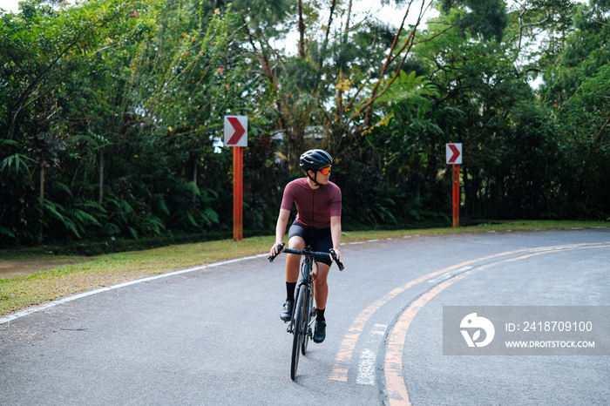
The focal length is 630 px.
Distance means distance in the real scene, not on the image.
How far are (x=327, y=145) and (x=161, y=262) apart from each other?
1184cm

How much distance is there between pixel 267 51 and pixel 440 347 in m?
16.7

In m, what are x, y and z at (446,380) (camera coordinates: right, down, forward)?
(1.22, 1.52, 5.42)

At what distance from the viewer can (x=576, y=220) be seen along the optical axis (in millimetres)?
27781

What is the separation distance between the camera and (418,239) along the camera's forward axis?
59.8 ft

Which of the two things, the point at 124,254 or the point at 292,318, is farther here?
the point at 124,254

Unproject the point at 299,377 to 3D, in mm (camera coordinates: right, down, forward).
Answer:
(-49, 1504, 5426)

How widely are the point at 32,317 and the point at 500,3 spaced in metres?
17.5

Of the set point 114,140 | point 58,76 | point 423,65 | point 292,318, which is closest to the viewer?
point 292,318

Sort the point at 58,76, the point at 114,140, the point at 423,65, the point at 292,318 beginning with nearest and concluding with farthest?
1. the point at 292,318
2. the point at 58,76
3. the point at 114,140
4. the point at 423,65

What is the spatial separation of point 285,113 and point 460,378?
16.8 meters

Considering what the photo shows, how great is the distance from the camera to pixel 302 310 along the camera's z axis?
5539 millimetres

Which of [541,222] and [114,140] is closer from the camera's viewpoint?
[114,140]

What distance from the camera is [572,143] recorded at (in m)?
28.7

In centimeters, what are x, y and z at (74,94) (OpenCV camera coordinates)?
(-523, -246, 1431)

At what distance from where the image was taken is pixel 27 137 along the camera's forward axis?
43.2 feet

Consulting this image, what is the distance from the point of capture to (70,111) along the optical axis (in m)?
14.5

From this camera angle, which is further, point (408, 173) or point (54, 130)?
point (408, 173)

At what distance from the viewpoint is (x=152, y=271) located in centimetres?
1069

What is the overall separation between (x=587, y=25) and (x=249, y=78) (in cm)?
1927

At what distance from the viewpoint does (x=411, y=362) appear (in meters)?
5.91

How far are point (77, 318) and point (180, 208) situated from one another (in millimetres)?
10684

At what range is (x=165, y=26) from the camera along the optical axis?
17.2 meters
